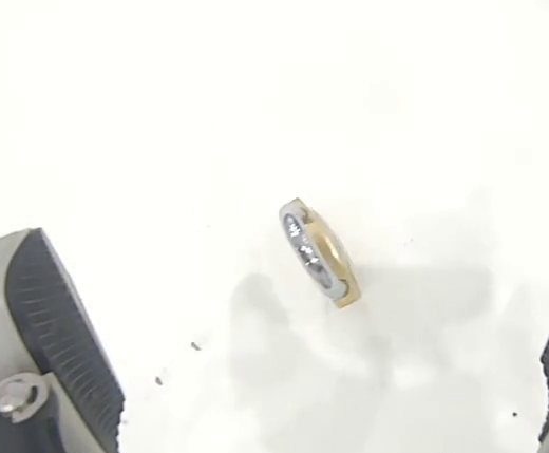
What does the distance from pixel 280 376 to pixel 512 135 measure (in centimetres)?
14.4

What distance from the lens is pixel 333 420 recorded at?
213mm

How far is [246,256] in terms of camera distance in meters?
0.230

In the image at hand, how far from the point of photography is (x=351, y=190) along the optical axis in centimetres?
22.1

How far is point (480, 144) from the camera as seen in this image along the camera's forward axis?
8.23 inches

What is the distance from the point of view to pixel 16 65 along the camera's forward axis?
270mm

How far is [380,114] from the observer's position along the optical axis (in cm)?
22.1

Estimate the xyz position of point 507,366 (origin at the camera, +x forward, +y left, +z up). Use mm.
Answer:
(198, -96, -58)

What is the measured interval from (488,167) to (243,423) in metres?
0.155

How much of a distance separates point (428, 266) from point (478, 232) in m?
0.026

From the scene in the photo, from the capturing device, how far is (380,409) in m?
0.209

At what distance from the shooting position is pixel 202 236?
236 mm

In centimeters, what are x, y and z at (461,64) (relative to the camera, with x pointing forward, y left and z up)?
(21.5, -8.1, 7.0)

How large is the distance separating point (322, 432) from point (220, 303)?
73 millimetres

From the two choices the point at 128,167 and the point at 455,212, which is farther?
the point at 128,167

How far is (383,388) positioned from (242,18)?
18.0cm

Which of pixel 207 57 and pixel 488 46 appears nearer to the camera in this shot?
pixel 488 46

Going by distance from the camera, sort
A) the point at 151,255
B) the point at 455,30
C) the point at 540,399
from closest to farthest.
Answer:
the point at 540,399, the point at 455,30, the point at 151,255

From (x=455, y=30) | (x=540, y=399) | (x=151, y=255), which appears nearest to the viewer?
(x=540, y=399)

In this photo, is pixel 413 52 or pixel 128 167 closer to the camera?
pixel 413 52

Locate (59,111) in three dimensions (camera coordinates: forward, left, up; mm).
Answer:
(261, 106, 57)

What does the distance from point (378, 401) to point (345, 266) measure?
6.0 cm

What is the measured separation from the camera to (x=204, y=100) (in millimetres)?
243
